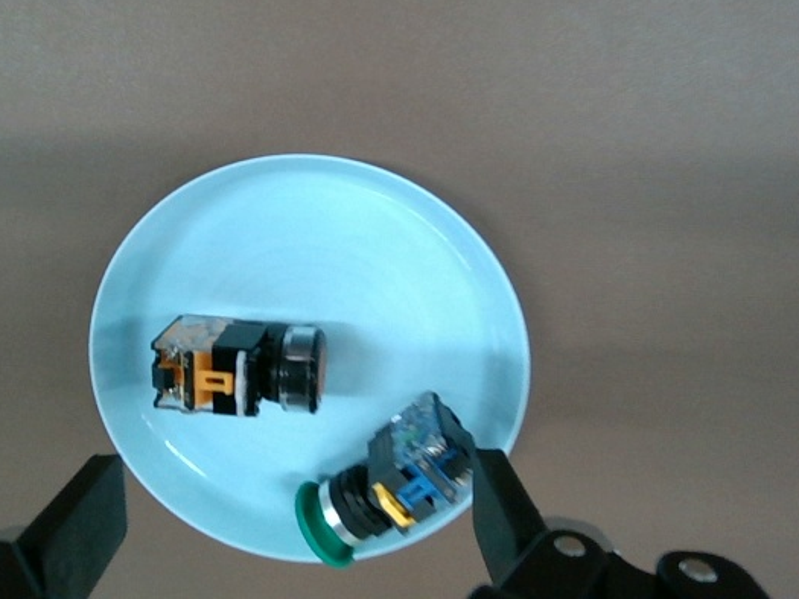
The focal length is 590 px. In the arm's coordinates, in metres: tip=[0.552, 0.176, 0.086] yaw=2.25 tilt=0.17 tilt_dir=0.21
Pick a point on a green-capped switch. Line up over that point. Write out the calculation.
Green-capped switch: at (384, 484)
Where the gripper would land: (329, 343)
Error right in the image ≈ 0.022 m
Error up in the image ≈ -0.054 m
Image right, in the arm's axes = (cos(yaw), sin(yaw)) = (cos(2.25), sin(2.25)) = (-0.628, 0.778)
Image up, in the arm's axes = (-sin(yaw), cos(yaw)) = (-0.778, -0.628)
Move = error right * image right + error up * image up = 0.022 * (-0.628, 0.778) + (-0.054) * (-0.778, -0.628) = (0.028, 0.051) m
Goal = tip + move = (0.552, 0.176) + (0.028, 0.051) = (0.580, 0.227) m
Distance to move = sqrt(0.028^2 + 0.051^2) = 0.058 m
Lined up before the move (within 0.02 m)? 0.058 >= 0.02, so no
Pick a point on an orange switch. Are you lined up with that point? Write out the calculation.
Orange switch: at (236, 365)
Where the gripper would land: (329, 343)
Error right in the image ≈ -0.034 m
Error up in the image ≈ -0.001 m
Image right, in the arm's axes = (cos(yaw), sin(yaw)) = (cos(2.25), sin(2.25)) = (-0.628, 0.778)
Image up, in the arm's axes = (-sin(yaw), cos(yaw)) = (-0.778, -0.628)
Move = error right * image right + error up * image up = -0.034 * (-0.628, 0.778) + (-0.001) * (-0.778, -0.628) = (0.022, -0.026) m
Goal = tip + move = (0.552, 0.176) + (0.022, -0.026) = (0.574, 0.150) m
Distance to move = sqrt(0.022^2 + (-0.026)^2) = 0.034 m
Lined up (within 0.02 m)? 0.034 >= 0.02, so no
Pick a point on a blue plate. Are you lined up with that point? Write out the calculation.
Blue plate: at (305, 227)
Where the gripper would land: (329, 343)
Error right in the image ≈ -0.011 m
Error up in the image ≈ 0.046 m
Image right, in the arm's axes = (cos(yaw), sin(yaw)) = (cos(2.25), sin(2.25)) = (-0.628, 0.778)
Image up, in the arm's axes = (-sin(yaw), cos(yaw)) = (-0.778, -0.628)
Move = error right * image right + error up * image up = -0.011 * (-0.628, 0.778) + 0.046 * (-0.778, -0.628) = (-0.029, -0.037) m
Goal = tip + move = (0.552, 0.176) + (-0.029, -0.037) = (0.523, 0.139) m
Distance to move = sqrt((-0.029)^2 + (-0.037)^2) = 0.047 m
Lined up (within 0.02 m)? 0.047 >= 0.02, so no
